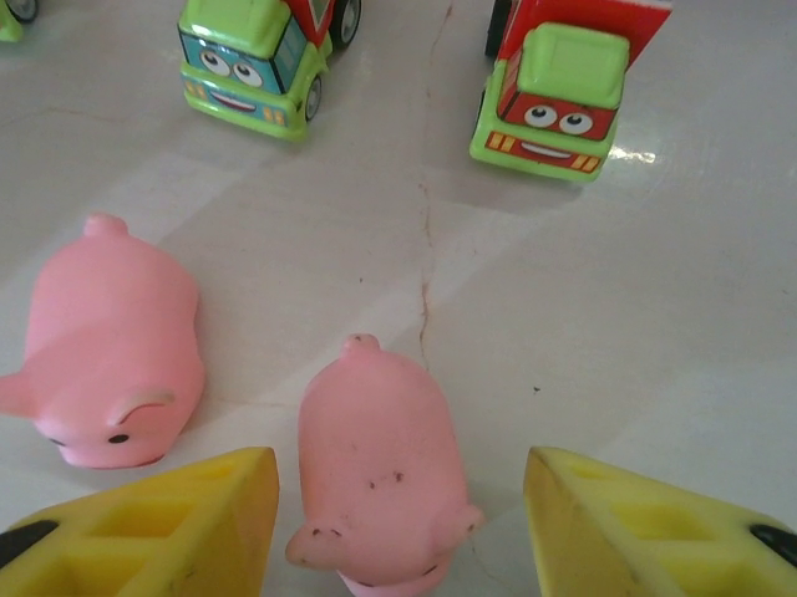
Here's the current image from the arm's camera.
Euclidean distance, fingertips → the pink pig seen at (386, 479)? I need it in centimeters. Tell me briefly.
Answer: The pink pig seen at (386, 479) sits 1.2 centimeters from the gripper's fingertips.
